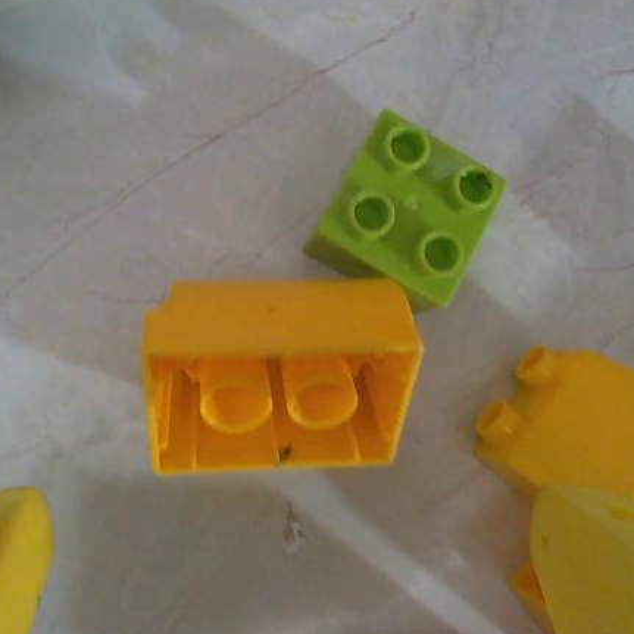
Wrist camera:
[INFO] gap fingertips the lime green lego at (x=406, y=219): 6 cm.
